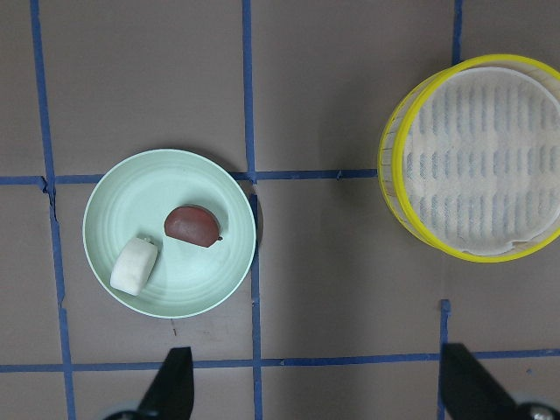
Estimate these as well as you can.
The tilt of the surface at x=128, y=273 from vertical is 82 degrees.
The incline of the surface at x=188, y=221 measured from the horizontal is 10 degrees.
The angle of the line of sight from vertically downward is 7 degrees.
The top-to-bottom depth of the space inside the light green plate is 2.3 cm.
